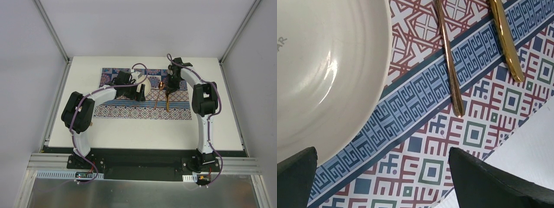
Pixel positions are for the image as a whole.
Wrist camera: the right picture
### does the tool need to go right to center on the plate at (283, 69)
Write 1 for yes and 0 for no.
0

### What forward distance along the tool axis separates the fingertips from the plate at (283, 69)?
Along the tool axis, the plate at (283, 69) sits beyond the tool tip by 5.5 cm.

